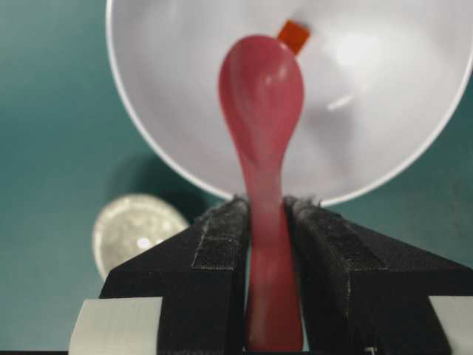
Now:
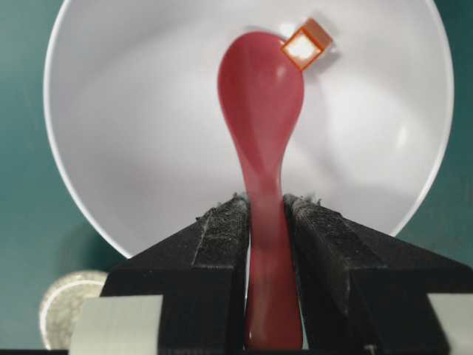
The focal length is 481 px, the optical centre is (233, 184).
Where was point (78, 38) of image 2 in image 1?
out of view
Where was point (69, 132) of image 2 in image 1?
[127, 56]
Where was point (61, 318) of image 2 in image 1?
[113, 241]
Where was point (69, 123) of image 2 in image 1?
[128, 48]
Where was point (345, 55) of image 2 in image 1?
out of view
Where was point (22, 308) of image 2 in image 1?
[75, 235]
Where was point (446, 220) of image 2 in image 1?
out of view
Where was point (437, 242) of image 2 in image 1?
[469, 176]
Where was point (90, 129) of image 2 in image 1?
[146, 55]
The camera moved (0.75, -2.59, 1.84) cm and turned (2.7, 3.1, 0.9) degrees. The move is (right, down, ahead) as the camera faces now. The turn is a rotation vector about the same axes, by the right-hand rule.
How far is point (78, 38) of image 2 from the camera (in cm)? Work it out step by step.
In image 1: out of view, so can't triangulate
Estimated depth ≈ 19.5 cm
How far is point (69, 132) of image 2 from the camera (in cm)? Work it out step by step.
In image 1: (127, 56)
Lens distortion: small
Without the rotation = (127, 56) rotated by (-2.7, -3.1, -0.9) degrees = (99, 80)
Parallax in y = 80 - 132 = -52 px
Pixels from centre = 80 - 184 = -104 px
Depth = (focal length × move down - pixels from centre × move ahead) / parallax = (481 × (-2.59) - (-104) × 1.84) / (-52) = (-1245.79 - (-191.36)) / (-52) = -1054.43 / (-52) = 20.3 cm
